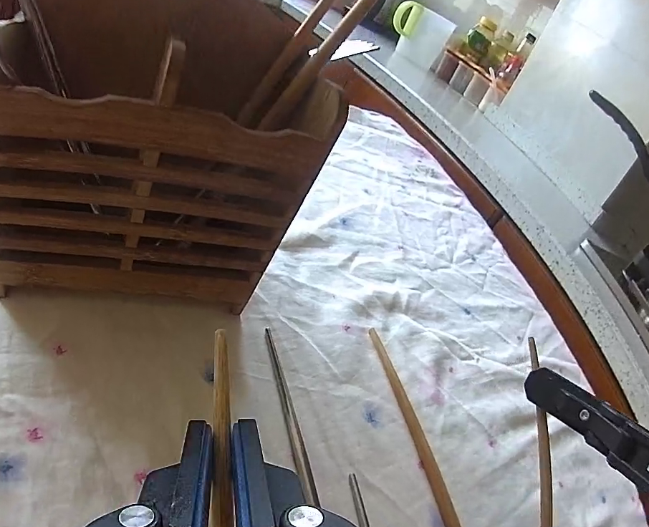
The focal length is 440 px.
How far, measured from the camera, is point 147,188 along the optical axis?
0.172 meters

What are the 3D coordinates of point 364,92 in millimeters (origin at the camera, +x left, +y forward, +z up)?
(-91, 822, 333)

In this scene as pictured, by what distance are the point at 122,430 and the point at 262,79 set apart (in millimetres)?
181

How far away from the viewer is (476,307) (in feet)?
1.277

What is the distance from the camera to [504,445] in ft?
0.925

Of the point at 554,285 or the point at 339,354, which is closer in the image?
the point at 339,354

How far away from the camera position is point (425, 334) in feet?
1.060

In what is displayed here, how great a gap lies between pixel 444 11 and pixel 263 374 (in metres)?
1.507

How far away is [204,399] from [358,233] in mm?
218

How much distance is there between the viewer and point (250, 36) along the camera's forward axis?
0.195m

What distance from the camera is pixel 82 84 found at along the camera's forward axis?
17.5cm

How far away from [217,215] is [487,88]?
3.246ft

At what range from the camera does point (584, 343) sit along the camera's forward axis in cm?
45.2

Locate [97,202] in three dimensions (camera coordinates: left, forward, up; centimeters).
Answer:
(9.4, 16.7, 2.8)

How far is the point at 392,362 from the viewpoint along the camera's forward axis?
0.284m

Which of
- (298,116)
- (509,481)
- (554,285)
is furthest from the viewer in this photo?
(554,285)

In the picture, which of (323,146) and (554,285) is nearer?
(323,146)

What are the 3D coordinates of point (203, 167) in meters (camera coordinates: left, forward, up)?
(0.048, 0.175, 0.041)

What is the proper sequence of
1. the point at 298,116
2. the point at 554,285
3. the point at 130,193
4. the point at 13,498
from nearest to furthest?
the point at 13,498 → the point at 130,193 → the point at 298,116 → the point at 554,285

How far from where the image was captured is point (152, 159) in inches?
6.42

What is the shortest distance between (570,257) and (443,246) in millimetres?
194

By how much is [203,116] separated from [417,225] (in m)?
0.320

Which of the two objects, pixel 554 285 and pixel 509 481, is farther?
pixel 554 285
